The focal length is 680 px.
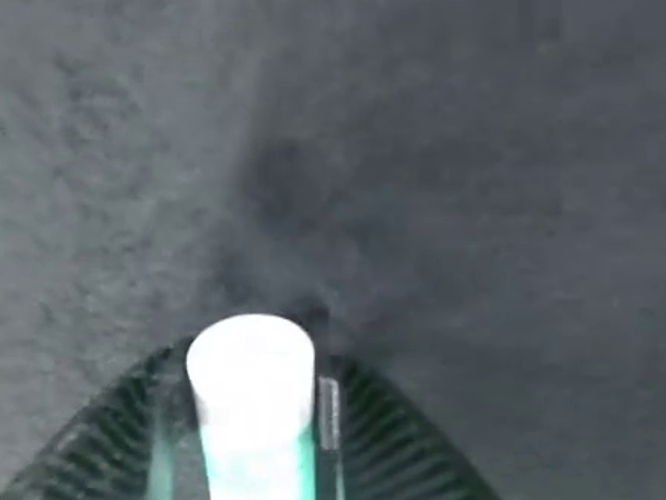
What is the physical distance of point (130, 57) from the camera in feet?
0.34

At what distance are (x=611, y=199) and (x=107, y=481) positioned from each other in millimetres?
90

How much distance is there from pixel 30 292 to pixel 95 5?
0.06m

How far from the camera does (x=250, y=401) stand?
4.41 inches

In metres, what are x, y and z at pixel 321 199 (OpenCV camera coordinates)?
(-0.002, -0.009, 0.116)

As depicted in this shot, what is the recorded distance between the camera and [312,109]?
0.356ft

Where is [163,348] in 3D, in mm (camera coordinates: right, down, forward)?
(-33, 19, 130)

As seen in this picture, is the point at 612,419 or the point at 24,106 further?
the point at 612,419

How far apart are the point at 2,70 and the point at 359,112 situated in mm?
56

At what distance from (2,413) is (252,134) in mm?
85

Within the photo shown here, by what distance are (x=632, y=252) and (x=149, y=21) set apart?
0.09 meters

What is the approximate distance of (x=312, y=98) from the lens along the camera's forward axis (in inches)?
4.23

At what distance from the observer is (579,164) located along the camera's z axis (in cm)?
11.2

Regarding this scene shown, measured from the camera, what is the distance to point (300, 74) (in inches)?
4.17

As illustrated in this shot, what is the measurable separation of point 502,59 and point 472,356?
2.20 inches

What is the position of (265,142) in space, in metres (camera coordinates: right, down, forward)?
(-0.011, -0.018, 0.111)

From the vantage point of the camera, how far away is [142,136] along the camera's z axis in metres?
0.11

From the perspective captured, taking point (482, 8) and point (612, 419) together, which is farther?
point (612, 419)

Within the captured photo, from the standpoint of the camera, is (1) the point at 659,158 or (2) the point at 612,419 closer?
(1) the point at 659,158

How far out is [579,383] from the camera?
0.13 meters

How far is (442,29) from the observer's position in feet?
0.34
